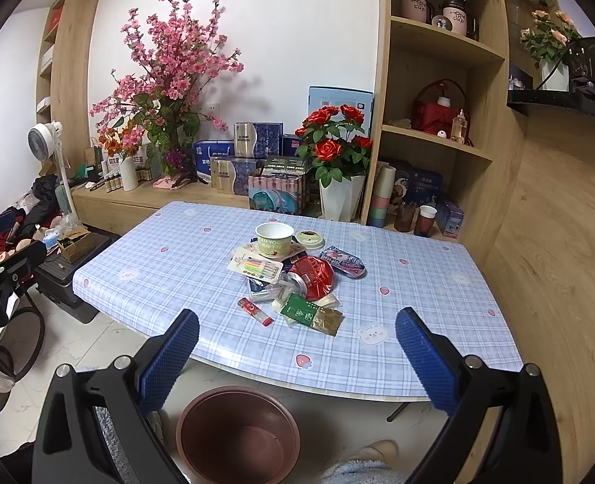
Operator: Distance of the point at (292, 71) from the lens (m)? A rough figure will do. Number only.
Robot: 0.94
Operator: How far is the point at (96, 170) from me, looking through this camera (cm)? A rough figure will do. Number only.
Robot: 131
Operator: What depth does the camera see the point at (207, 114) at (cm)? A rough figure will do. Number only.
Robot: 107
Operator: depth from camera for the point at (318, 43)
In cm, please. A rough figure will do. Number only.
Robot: 85
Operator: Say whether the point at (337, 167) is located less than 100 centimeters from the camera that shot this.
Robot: yes
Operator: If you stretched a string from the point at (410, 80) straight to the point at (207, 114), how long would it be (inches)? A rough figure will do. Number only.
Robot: 39
